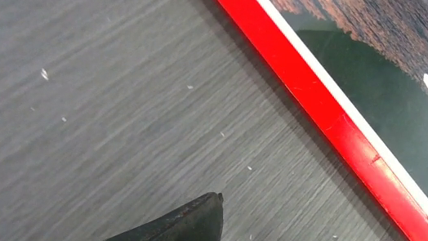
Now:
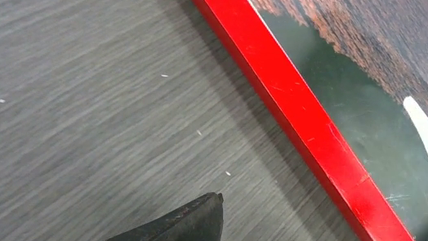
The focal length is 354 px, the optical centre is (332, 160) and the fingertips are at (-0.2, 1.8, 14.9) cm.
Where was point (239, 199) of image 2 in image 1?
[261, 189]
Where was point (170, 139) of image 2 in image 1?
[198, 141]
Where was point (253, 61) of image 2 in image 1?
[273, 64]
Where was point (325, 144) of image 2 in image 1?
[341, 132]
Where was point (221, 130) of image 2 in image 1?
[242, 130]
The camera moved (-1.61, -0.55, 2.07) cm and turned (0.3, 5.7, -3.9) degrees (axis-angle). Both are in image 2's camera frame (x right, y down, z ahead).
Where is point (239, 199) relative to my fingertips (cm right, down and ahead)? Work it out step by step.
Same point in image 1: (261, 189)
Lens distortion: small
Without the rotation = (261, 189) rotated by (-0.3, -5.7, 3.9) degrees = (222, 185)
Parallax in x = 222 - 239 = -17 px
Pixels from centre = 222 - 332 = -110 px
Depth = (focal length × move right - pixels from centre × move ahead) / parallax = (354 × (-1.61) - (-110) × 2.07) / (-17) = (-569.94 - (-227.7)) / (-17) = -342.24 / (-17) = 20.1 cm
Right of the camera = (x - centre x) × depth / focal length = (239 - 332) × 20.1 / 354 = -5.3 cm
Down from the camera = (y - centre y) × depth / focal length = (199 - 160) × 20.1 / 354 = 2.2 cm
Offset = (right, down, depth) - fingertips = (-5.3, 2.2, 20.1) - (-0.2, 1.8, 14.9) = (-5.1, 0.4, 5.2) cm
Would closing now pinch that exact spot? no
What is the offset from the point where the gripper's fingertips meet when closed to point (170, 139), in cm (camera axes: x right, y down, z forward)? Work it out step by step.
Same point in image 1: (198, 141)
Lens distortion: small
Without the rotation = (198, 141) rotated by (-0.3, -5.7, 3.9) degrees = (158, 131)
Parallax in x = 158 - 170 = -12 px
Pixels from centre = 158 - 332 = -174 px
Depth = (focal length × move right - pixels from centre × move ahead) / parallax = (354 × (-1.61) - (-174) × 2.07) / (-12) = (-569.94 - (-360.18)) / (-12) = -209.76 / (-12) = 17.5 cm
Right of the camera = (x - centre x) × depth / focal length = (170 - 332) × 17.5 / 354 = -8.0 cm
Down from the camera = (y - centre y) × depth / focal length = (139 - 160) × 17.5 / 354 = -1.0 cm
Offset = (right, down, depth) - fingertips = (-8.0, -1.0, 17.5) - (-0.2, 1.8, 14.9) = (-7.8, -2.8, 2.6) cm
Would closing now pinch that exact spot? no
